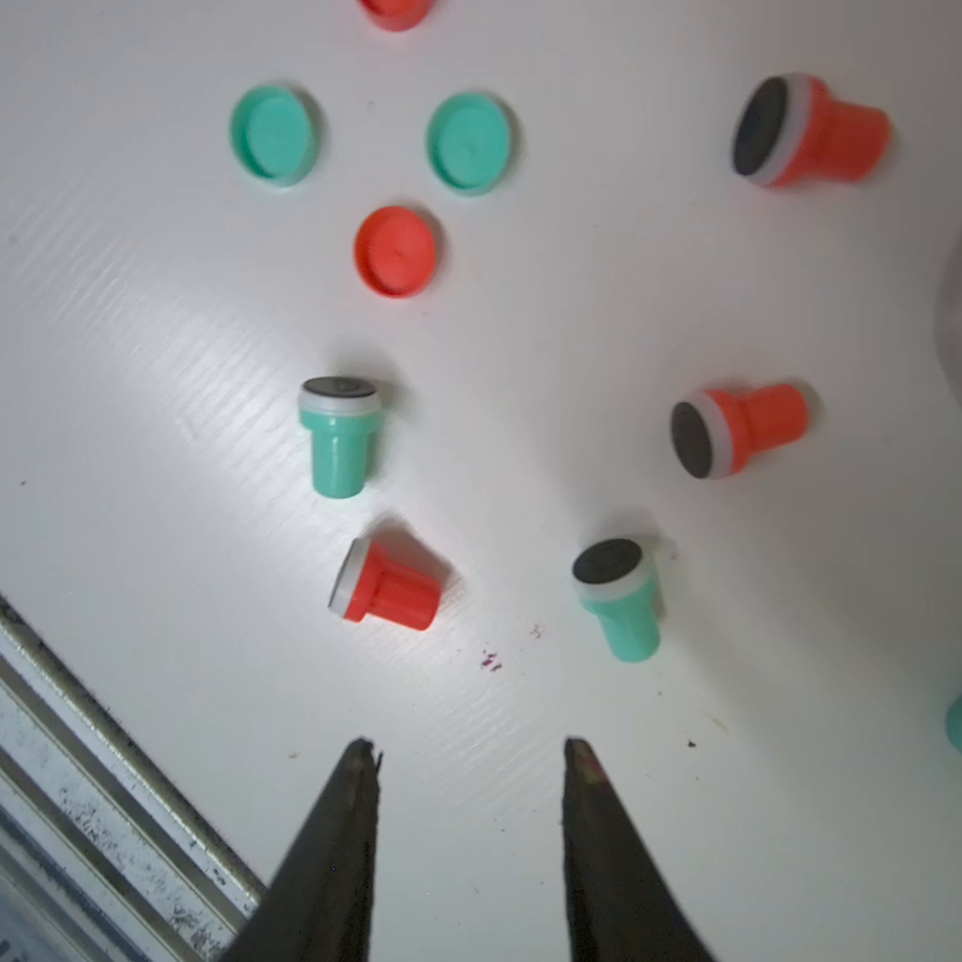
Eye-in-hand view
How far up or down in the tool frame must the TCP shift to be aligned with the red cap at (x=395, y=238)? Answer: Up 2.9 inches.
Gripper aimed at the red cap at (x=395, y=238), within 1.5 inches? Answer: No.
